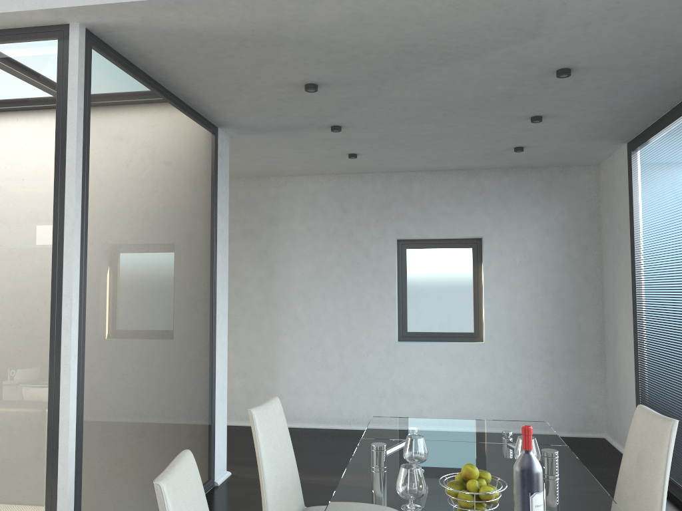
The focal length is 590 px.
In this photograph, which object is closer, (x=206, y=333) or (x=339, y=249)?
(x=206, y=333)

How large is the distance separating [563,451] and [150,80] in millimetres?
2944

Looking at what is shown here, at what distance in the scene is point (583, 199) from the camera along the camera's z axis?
5.96 metres

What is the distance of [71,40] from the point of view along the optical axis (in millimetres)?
2775

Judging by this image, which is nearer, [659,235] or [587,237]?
[659,235]

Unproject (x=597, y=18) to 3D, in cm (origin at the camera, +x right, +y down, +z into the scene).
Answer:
(119, -110, 274)

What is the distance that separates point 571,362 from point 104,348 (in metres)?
4.59

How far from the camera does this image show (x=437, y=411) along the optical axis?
19.9 ft

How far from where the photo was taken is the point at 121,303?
123 inches

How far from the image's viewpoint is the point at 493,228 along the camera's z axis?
6080 millimetres

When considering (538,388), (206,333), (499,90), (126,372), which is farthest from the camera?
(538,388)

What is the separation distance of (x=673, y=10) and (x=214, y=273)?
10.7ft

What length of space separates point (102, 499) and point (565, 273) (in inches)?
185

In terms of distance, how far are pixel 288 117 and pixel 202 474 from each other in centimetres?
262

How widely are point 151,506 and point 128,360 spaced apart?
3.03 ft

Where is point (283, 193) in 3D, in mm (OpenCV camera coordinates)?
(-630, -681, 6457)

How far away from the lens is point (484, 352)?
602 cm

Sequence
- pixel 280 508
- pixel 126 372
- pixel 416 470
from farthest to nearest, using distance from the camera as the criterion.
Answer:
1. pixel 126 372
2. pixel 280 508
3. pixel 416 470

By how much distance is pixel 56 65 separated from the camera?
2785 millimetres

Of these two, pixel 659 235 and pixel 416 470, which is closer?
pixel 416 470

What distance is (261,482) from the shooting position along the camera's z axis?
7.61 feet

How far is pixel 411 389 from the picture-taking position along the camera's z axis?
6114mm

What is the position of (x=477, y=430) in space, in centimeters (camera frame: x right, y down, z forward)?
(68, 88, 297)
